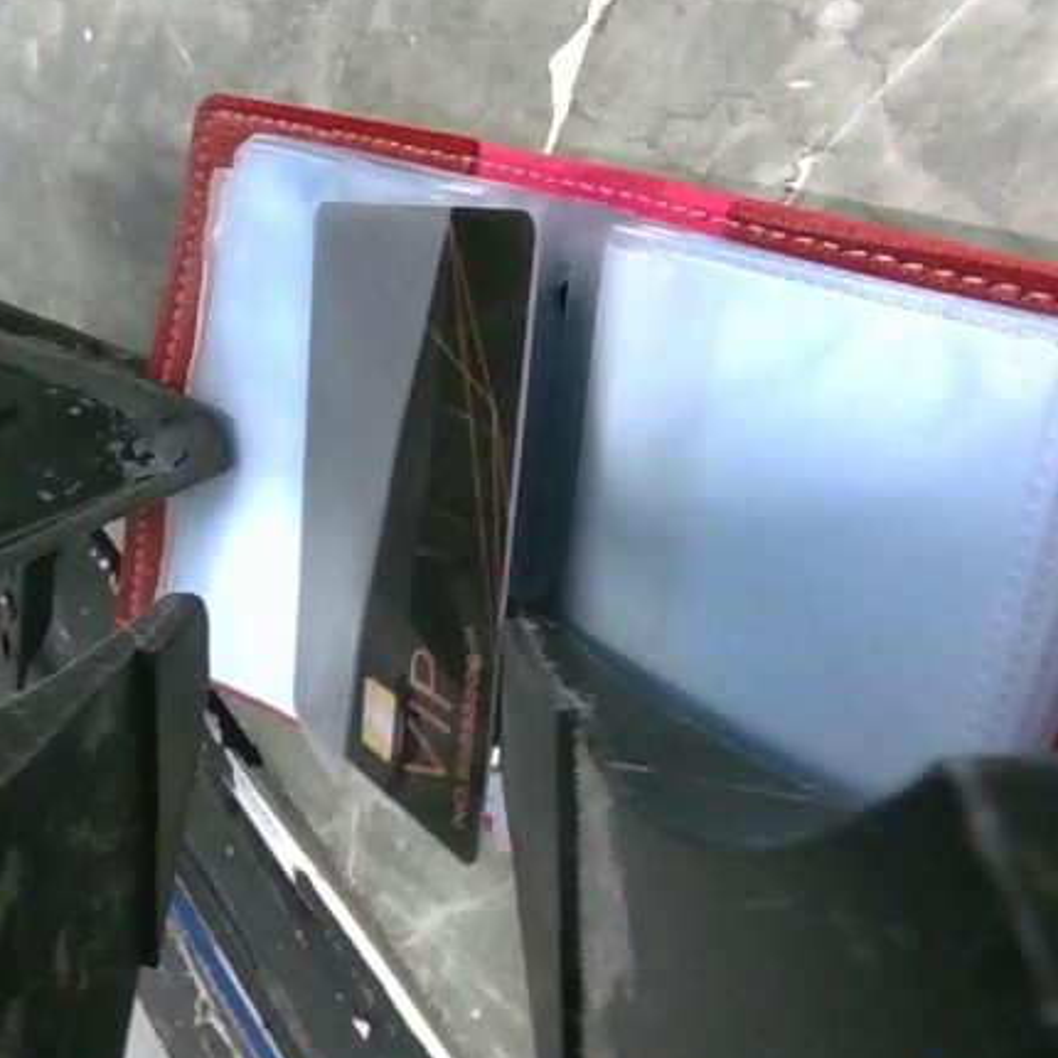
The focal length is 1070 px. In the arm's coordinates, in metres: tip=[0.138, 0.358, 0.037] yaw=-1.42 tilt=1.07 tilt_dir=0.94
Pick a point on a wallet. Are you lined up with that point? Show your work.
Wallet: at (926, 471)
Going straight down, the gripper lands at: (386, 616)
Offset right in the picture ≈ 0.070 m
Offset up in the picture ≈ 0.031 m
Picture right, in the arm's axes = (cos(yaw), sin(yaw)) = (cos(-1.42), sin(-1.42)) = (0.150, -0.989)
Picture up, in the arm's axes = (-sin(yaw), cos(yaw)) = (0.989, 0.150)
Move = offset right × picture right + offset up × picture up = 0.070 × (0.150, -0.989) + 0.031 × (0.989, 0.150) = (0.041, -0.065) m
Goal = tip + move = (0.138, 0.358) + (0.041, -0.065) = (0.179, 0.293) m
Distance to move = √(0.041² + (-0.065)²) = 0.077 m
Lined up (within 0.02 m)? 0.077 ≥ 0.02, so no
